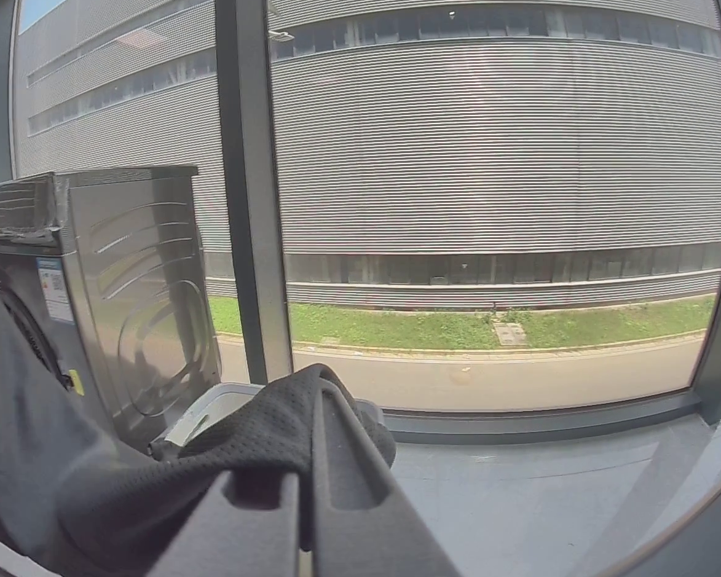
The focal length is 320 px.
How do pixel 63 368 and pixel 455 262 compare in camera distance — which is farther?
pixel 455 262

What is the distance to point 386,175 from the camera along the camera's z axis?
0.669m

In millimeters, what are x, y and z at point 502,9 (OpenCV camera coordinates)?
(327, -549, 483)

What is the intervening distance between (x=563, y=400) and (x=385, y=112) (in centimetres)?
80.1

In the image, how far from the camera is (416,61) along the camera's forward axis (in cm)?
56.5

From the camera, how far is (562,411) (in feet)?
2.433

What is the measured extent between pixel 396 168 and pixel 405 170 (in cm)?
2.1

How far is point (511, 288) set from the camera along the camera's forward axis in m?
0.705

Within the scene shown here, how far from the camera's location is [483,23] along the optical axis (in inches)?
19.89

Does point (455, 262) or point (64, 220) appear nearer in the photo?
point (64, 220)

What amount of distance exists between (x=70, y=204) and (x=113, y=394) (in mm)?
343

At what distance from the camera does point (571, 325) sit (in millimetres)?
695

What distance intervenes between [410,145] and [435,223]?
0.177m

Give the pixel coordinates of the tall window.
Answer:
(503, 115)

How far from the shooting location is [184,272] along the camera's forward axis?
0.636 m

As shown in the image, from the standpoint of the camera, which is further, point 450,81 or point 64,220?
point 450,81

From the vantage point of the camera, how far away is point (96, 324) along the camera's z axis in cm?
42.5

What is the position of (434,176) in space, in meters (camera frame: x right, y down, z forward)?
(0.162, -0.231, 0.652)

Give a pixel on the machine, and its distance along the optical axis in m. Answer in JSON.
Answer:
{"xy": [110, 285], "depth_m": 0.444}
